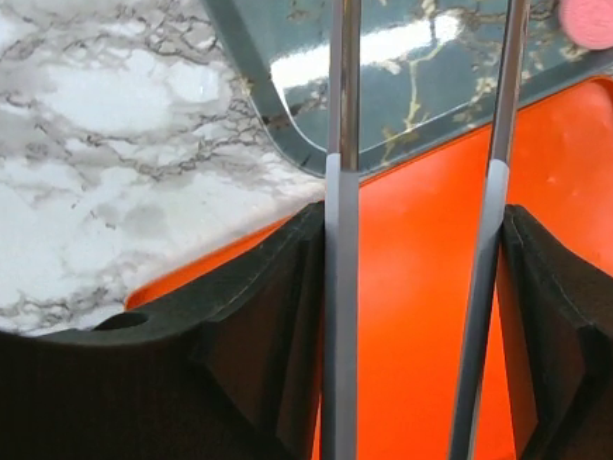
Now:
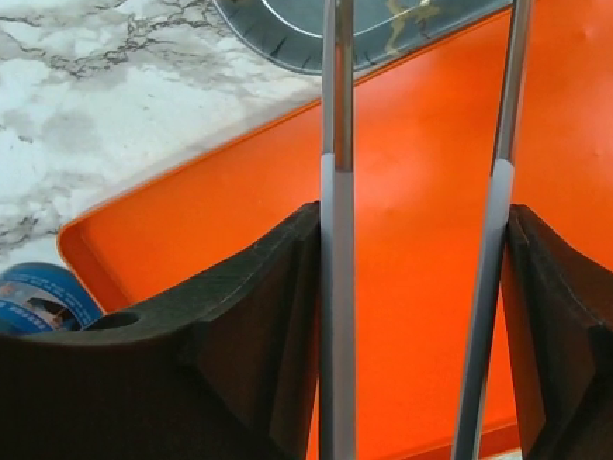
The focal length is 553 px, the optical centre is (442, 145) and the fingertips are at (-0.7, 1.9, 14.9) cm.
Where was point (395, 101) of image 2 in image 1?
[386, 201]
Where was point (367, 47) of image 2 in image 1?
[369, 160]
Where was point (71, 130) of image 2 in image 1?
[145, 219]
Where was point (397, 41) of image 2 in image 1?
[388, 156]
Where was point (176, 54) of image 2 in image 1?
[231, 164]
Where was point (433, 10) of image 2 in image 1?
[414, 135]
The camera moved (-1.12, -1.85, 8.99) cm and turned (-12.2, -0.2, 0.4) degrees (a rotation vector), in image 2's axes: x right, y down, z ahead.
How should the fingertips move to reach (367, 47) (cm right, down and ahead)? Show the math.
Match in image 1: (369, 160)
Lens distortion: small
With the camera's turn undone = (369, 160) rotated by (12.2, 0.2, -0.4) degrees = (369, 42)
Disparity in y = 42 - 47 = -5 px, too small to triangulate
Depth: about 21.5 cm
Right of the camera = (x - centre x) * depth / focal length = (367 - 442) * 21.5 / 553 = -2.9 cm
Down from the camera = (y - centre y) * depth / focal length = (47 - 145) * 21.5 / 553 = -3.8 cm
From the fingertips = (right, down, depth) - fingertips = (-2.9, -3.8, 21.5) - (-0.7, 1.9, 14.9) = (-2.2, -5.7, 6.6) cm
Between the fingers? no
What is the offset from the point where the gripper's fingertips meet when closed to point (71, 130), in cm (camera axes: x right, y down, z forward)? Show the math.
Match in image 1: (145, 219)
Lens distortion: small
With the camera's turn undone = (145, 219) rotated by (12.2, 0.2, -0.4) degrees = (149, 103)
Disparity in x = 149 - 71 = 78 px
Pixels from centre = 149 - 442 = -293 px
Depth = (focal length * move right - pixels from centre * move ahead) / disparity = (553 * (-1.12) - (-293) * 8.99) / 78 = (-619.36 - (-2634.07)) / 78 = 2014.71 / 78 = 25.8 cm
Right of the camera: about -17.5 cm
Down from the camera: about -0.7 cm
From the fingertips = (right, down, depth) - fingertips = (-17.5, -0.7, 25.8) - (-0.7, 1.9, 14.9) = (-16.8, -2.6, 10.9) cm
Between the fingers? no
